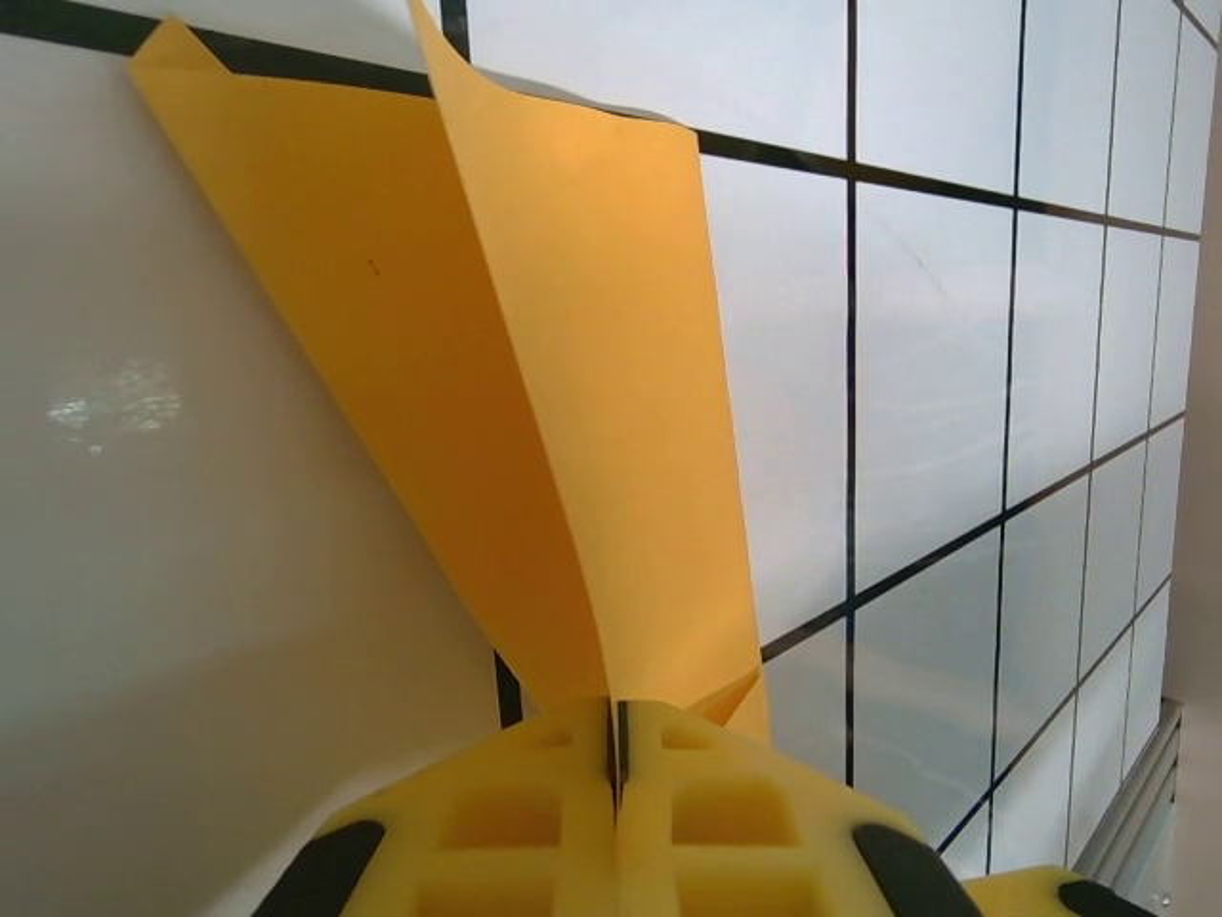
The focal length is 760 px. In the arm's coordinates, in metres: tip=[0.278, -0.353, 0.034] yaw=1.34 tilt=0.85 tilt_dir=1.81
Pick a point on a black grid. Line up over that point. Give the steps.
Black grid: pixel (86, 33)
Going straight down, the gripper lands at: (507, 686)
Error right in the image: about -0.046 m
Error up in the image: about 0.077 m
Image right, in the arm's axes = (cos(yaw), sin(yaw)) = (cos(1.34), sin(1.34)) = (0.229, 0.973)
Image up, in the arm's axes = (-sin(yaw), cos(yaw)) = (-0.973, 0.229)
Move = error right * image right + error up * image up = -0.046 * (0.229, 0.973) + 0.077 * (-0.973, 0.229) = (-0.085, -0.027) m
New position = tip + move = (0.278, -0.353) + (-0.085, -0.027) = (0.193, -0.380) m
Length of the move = sqrt((-0.085)^2 + (-0.027)^2) = 0.089 m
Already lined up (within 0.02 m)? 0.089 >= 0.02, so no
